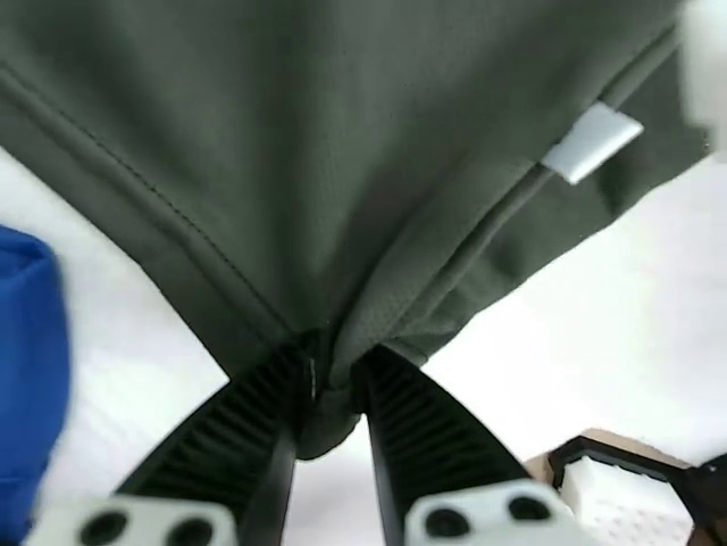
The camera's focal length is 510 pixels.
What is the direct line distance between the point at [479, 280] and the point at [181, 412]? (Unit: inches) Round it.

About 4 in apart.

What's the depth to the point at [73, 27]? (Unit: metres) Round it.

It's roughly 0.11 m from the lens.

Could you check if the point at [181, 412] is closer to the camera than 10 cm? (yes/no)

no

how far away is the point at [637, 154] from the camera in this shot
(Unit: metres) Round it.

0.14 m, roughly.

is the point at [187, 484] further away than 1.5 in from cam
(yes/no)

yes

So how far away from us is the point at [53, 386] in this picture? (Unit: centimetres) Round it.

That's 16 cm.

